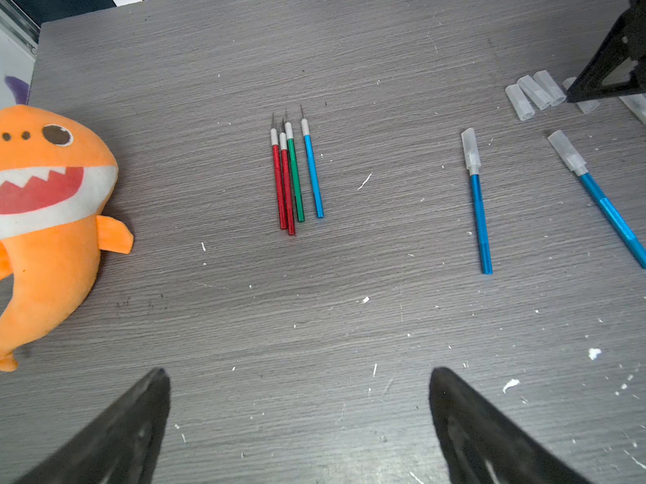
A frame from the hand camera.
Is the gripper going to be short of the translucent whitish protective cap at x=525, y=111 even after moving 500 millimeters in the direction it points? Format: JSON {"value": false}
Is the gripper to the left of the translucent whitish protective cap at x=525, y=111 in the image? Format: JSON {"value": true}
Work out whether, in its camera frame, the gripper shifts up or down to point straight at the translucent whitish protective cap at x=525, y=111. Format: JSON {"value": "up"}
